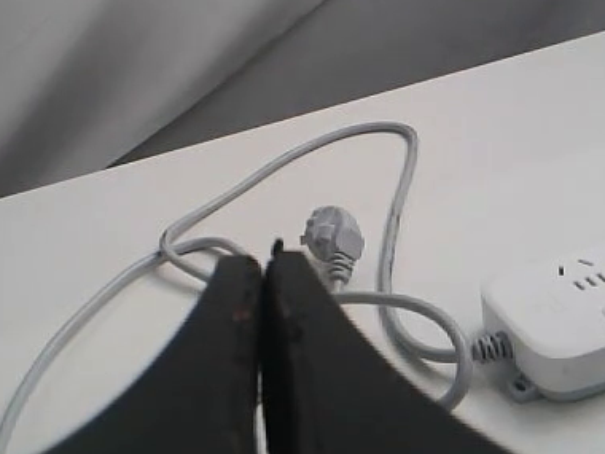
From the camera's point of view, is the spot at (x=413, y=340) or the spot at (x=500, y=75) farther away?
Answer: the spot at (x=500, y=75)
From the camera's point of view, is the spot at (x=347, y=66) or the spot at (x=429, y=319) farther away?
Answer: the spot at (x=347, y=66)
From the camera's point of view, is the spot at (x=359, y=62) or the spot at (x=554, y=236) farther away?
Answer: the spot at (x=359, y=62)
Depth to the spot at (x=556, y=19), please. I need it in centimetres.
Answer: ~106.8 cm
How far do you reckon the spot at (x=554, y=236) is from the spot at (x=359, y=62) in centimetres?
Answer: ~57.9 cm
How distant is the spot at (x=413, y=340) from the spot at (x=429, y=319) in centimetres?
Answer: ~2.0 cm
